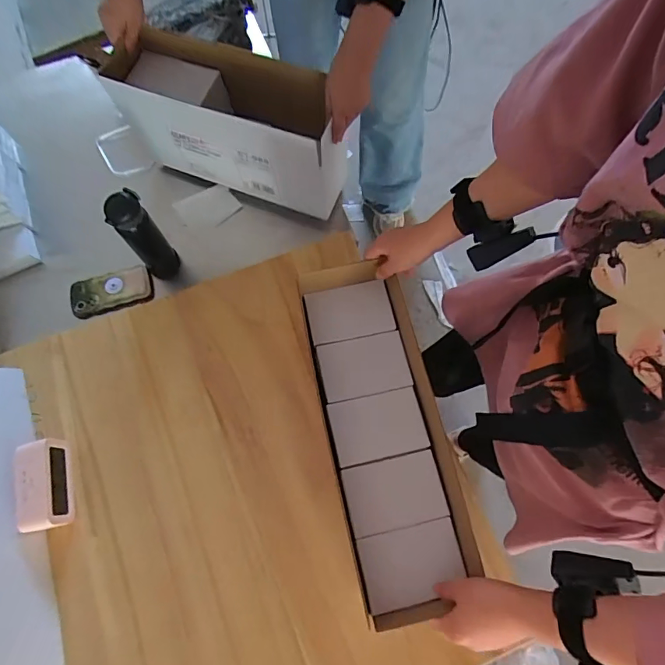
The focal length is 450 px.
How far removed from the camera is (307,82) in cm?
85.6

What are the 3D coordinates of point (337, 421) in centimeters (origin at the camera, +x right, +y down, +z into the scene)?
(0.7, 12.5, 62.5)

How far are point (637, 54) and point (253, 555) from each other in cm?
78.8

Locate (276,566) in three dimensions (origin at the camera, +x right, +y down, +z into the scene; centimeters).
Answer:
(-9.2, 38.7, 73.6)

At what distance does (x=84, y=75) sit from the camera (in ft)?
3.958

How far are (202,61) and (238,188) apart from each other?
25.1 centimetres

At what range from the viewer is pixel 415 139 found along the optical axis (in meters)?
1.446

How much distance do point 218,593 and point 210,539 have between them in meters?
0.083

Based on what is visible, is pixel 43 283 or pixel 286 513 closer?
pixel 286 513

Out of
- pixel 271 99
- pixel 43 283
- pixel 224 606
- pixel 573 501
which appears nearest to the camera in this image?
pixel 573 501

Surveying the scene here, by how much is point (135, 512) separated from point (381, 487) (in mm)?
451

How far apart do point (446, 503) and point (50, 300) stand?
978 mm

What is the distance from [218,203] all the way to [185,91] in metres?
0.235

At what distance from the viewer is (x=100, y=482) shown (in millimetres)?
781

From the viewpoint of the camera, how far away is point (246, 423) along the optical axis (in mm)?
813

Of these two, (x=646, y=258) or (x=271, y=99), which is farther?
(x=271, y=99)

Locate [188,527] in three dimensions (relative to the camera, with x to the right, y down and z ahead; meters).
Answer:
(-0.246, 0.334, 0.762)

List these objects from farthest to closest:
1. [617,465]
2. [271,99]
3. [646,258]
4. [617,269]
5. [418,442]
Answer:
[271,99]
[418,442]
[617,465]
[617,269]
[646,258]

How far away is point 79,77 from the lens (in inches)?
47.80

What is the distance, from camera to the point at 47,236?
1117mm

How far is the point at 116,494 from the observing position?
0.776 m

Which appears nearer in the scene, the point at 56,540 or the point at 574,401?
the point at 574,401

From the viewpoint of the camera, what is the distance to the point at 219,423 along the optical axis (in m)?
0.808
